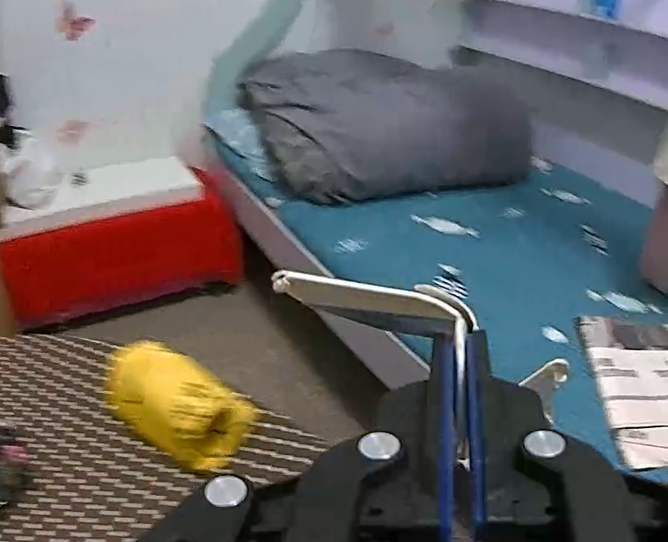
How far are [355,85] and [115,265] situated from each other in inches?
36.13

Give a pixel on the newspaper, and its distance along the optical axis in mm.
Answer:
(666,394), 209 mm

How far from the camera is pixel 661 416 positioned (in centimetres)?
20.0

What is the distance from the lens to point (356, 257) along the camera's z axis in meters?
1.10

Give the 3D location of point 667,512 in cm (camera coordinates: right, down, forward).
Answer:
(4.9, 4.1, 5.7)

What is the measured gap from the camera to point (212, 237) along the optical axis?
1517 millimetres

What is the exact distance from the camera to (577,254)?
1.16 meters

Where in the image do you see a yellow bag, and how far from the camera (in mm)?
[175, 406], 295 mm

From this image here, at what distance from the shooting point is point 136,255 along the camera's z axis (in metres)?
1.40

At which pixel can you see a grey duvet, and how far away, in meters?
[386,131], 1.303 meters

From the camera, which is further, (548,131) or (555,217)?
(548,131)

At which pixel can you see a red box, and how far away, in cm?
(115, 242), 133.9 cm

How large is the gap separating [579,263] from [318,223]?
2.204ft

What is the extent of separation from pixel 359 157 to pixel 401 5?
97.3 cm

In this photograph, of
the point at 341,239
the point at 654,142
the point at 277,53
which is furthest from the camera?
the point at 277,53

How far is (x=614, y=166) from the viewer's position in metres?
1.58

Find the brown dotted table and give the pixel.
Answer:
(51, 529)

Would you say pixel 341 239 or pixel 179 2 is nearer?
pixel 341 239

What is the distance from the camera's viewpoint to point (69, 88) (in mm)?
1358

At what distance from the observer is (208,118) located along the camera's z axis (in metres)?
1.66

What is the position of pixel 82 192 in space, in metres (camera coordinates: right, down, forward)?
(-0.796, -0.216, 1.372)

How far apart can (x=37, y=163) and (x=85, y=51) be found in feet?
1.28
